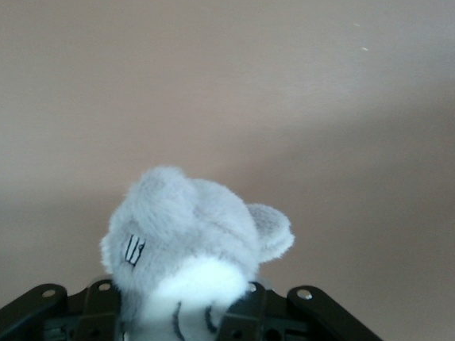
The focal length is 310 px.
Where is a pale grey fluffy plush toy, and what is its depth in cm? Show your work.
Position in the image: (186, 247)
Edge pixels: (124, 323), (230, 192)
Size in pixels = √((230 - 124)² + (323 - 192)²) = 169 px
Real size ≈ 6.2 cm
Distance = focal length × real size / size in pixels = 310 × 6.2 / 169 = 11.4 cm
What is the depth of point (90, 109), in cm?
25.8
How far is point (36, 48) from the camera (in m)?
0.250
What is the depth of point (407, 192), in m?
0.307
